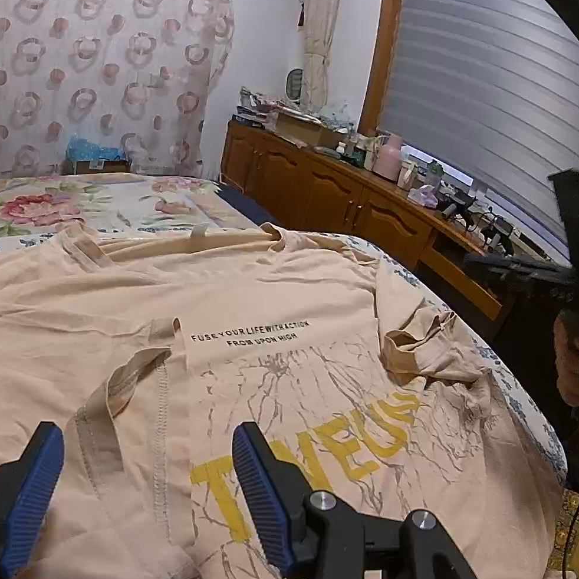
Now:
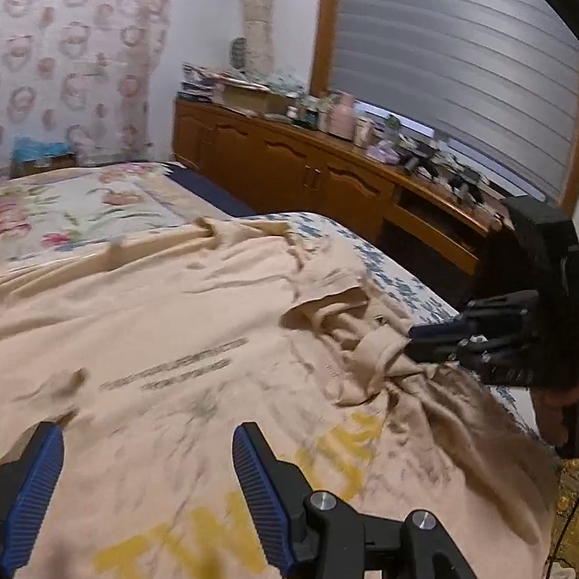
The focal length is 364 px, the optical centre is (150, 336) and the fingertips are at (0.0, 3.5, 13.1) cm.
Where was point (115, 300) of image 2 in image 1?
[197, 275]
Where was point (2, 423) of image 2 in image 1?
[103, 353]
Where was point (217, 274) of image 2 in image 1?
[282, 270]
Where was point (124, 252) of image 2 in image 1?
[205, 239]
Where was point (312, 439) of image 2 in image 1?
[362, 404]
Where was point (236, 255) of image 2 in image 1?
[298, 258]
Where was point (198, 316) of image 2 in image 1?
[268, 299]
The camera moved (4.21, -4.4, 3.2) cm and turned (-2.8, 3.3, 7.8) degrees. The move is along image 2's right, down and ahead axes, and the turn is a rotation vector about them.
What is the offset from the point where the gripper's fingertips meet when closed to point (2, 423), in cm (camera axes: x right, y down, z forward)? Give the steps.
Same point in image 1: (103, 353)
Lens distortion: too large to triangulate
Depth ≈ 18.9 cm
Right of the camera ≈ -8.3 cm
Down from the camera ≈ 4.9 cm
From the fingertips = (right, down, depth) - fingertips = (-8.3, 4.9, 18.9) - (0.0, 3.5, 13.1) = (-8.3, 1.4, 5.8) cm
Between the fingers? no
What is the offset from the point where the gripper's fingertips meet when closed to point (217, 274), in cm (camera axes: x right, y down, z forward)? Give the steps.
Same point in image 1: (282, 270)
Lens distortion: too large to triangulate
Depth ≈ 30.8 cm
Right of the camera ≈ 5.9 cm
Down from the camera ≈ -5.4 cm
From the fingertips = (right, down, depth) - fingertips = (5.9, -5.4, 30.8) - (0.0, 3.5, 13.1) = (5.9, -8.9, 17.7) cm
Between the fingers? no
